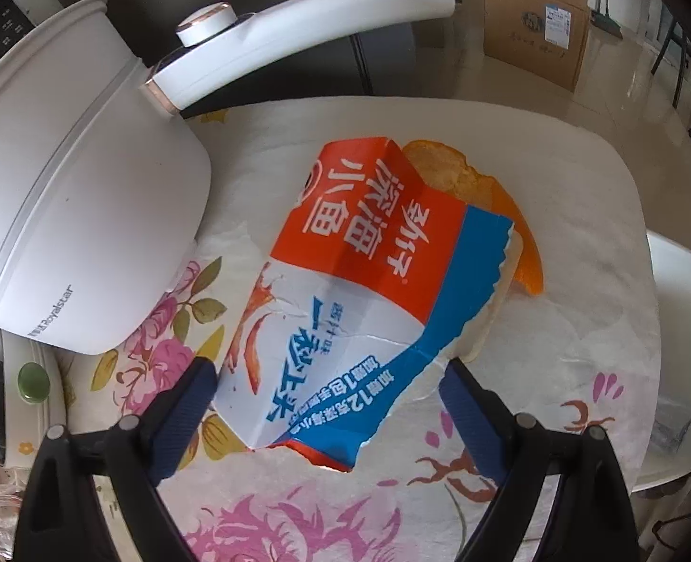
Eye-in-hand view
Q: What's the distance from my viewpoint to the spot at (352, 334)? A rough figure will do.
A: 9 cm.
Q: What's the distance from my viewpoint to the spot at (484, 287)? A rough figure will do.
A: 10 cm.
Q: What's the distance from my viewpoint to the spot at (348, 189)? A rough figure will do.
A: 9 cm.
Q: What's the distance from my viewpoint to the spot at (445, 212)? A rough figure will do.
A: 10 cm.
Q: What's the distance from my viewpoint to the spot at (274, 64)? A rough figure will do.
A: 32 cm.
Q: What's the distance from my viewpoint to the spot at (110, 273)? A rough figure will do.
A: 12 cm.
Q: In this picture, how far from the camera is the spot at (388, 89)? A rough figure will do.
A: 31 cm.
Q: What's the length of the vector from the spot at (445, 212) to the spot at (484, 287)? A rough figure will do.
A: 3 cm.
